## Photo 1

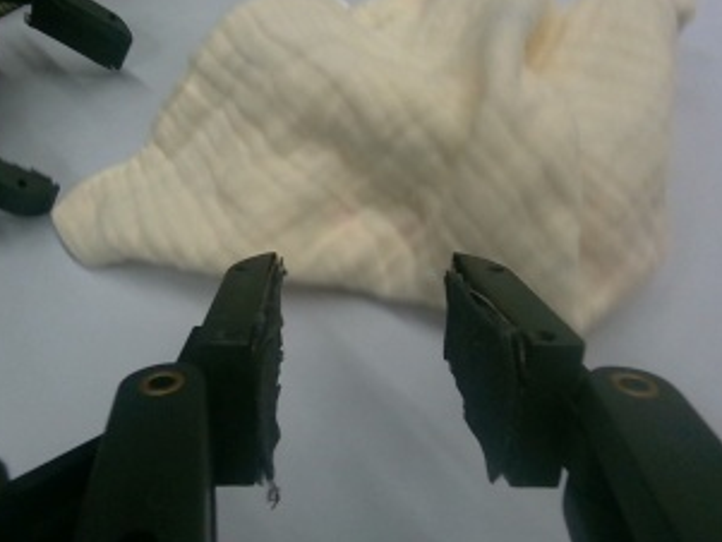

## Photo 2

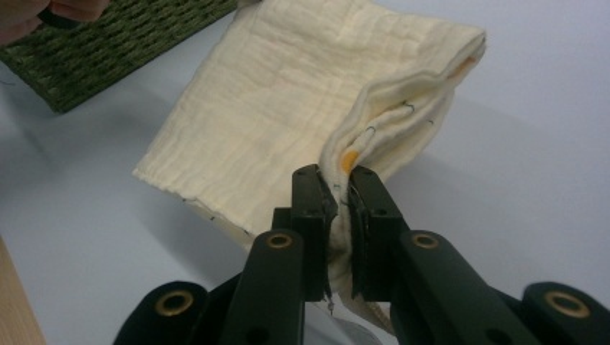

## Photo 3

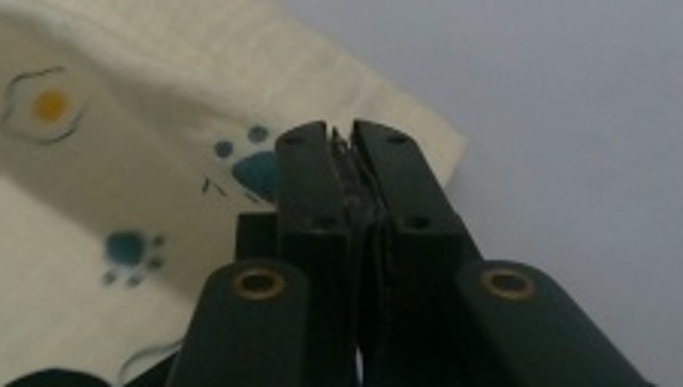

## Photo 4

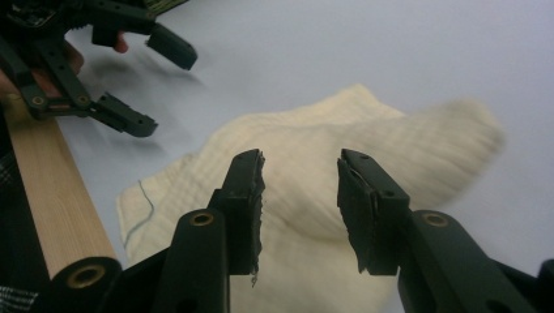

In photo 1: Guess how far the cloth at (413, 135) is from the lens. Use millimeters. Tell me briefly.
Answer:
131mm from the camera.
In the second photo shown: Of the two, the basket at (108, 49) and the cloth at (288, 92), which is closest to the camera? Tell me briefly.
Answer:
It's the cloth.
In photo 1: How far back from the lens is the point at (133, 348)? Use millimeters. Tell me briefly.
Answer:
161mm from the camera.
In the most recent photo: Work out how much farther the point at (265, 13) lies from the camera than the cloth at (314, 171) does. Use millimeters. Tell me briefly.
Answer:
Looks like 115mm.
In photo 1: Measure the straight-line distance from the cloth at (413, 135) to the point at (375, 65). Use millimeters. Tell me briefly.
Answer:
24mm
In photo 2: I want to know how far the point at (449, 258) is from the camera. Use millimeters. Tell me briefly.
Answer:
About 64mm from the camera.
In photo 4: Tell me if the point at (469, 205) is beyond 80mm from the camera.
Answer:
yes
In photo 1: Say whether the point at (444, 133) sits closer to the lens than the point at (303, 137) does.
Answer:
yes
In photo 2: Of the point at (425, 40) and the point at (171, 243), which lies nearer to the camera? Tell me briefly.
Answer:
The point at (425, 40) is closest.
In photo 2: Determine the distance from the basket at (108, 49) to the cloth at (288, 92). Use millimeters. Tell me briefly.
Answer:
248mm
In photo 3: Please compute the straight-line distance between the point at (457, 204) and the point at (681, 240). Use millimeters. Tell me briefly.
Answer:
My estimate is 55mm.
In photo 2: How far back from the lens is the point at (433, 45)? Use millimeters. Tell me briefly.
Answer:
It's about 125mm away.
